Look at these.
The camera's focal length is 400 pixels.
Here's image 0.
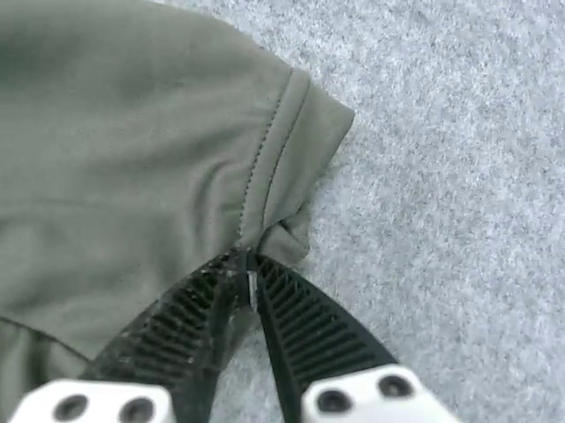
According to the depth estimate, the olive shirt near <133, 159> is 13.9 cm from the camera.
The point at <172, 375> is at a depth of 8.1 cm.
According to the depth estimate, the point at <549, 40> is 21.3 cm from the camera.
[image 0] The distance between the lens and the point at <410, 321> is 17.4 cm.
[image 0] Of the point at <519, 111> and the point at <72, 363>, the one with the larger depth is the point at <519, 111>.
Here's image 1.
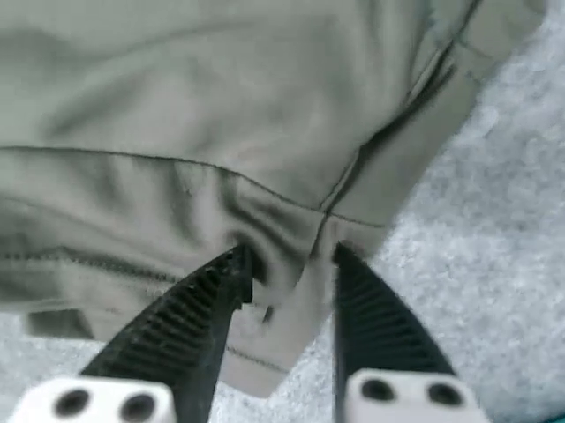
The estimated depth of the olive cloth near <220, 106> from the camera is 11.0 cm.
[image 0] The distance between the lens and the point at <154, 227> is 13.9 cm.
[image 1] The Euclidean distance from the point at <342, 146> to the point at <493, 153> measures 5.0 cm.
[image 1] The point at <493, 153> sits 12.5 cm from the camera.
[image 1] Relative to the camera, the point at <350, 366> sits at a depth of 8.4 cm.
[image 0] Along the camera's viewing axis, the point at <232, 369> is 15.3 cm out.
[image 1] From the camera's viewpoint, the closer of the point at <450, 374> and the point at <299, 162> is the point at <450, 374>.
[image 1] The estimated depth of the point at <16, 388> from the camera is 19.2 cm.
